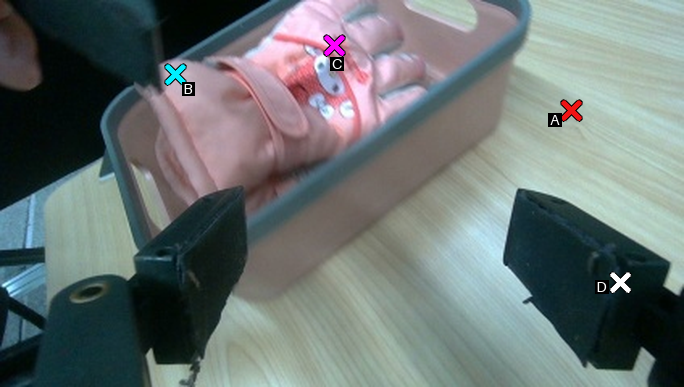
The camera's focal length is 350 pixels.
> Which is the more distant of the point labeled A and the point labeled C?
The point labeled A
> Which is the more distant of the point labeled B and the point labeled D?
The point labeled B
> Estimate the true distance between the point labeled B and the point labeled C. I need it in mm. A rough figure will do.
92mm
